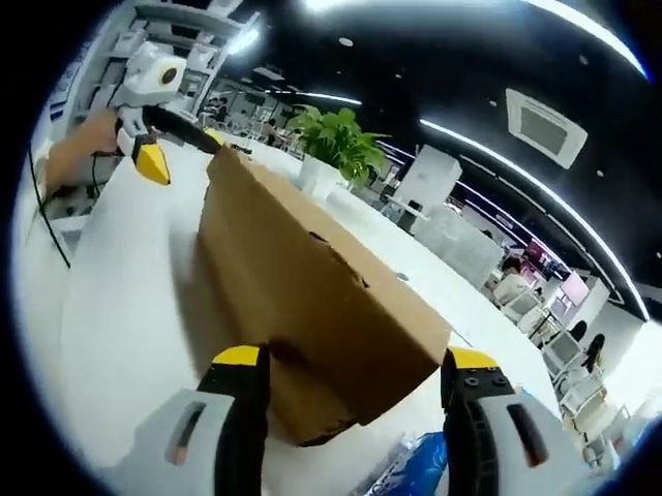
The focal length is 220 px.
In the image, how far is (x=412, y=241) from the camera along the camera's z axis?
986mm

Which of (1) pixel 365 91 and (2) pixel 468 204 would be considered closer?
(1) pixel 365 91

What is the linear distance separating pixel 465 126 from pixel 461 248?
9.701 feet

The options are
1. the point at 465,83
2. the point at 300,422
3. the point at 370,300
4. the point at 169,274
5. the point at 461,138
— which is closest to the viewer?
the point at 370,300

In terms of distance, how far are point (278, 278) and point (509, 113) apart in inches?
111.03

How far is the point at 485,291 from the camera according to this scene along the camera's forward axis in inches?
88.97

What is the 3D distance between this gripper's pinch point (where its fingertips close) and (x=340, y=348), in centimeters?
4.7

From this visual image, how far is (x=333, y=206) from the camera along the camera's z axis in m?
0.768

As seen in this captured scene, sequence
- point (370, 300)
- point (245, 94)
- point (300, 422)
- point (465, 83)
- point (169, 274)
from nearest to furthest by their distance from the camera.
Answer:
point (370, 300), point (300, 422), point (169, 274), point (465, 83), point (245, 94)

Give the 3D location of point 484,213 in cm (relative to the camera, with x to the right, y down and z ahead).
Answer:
(344.4, -98.6, 470.0)

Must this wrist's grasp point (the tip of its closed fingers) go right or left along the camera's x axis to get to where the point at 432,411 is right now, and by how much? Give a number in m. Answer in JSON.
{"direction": "right", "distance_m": 0.087}

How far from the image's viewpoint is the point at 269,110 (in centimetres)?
454.8

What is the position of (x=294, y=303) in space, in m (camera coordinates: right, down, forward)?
(-0.027, 0.026, 0.105)

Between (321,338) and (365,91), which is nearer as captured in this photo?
(321,338)

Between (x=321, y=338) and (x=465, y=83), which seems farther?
(x=465, y=83)

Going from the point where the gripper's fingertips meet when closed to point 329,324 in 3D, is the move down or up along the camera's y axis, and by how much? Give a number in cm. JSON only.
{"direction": "up", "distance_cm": 2.4}

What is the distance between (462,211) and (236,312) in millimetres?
5766

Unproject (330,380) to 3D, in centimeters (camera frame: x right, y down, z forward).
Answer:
(-0.8, 5.9, 8.7)

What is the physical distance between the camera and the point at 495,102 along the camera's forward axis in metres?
1.671

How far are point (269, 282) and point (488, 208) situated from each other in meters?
5.898

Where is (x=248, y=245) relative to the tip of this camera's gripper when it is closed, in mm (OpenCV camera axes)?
(-81, -60, 13)

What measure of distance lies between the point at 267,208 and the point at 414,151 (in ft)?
18.757

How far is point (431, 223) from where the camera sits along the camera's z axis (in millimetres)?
1120

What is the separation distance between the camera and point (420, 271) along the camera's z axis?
24.98 inches

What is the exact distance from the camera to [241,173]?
15.8 cm

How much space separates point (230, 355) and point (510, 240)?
19.505ft

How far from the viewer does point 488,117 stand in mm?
2053
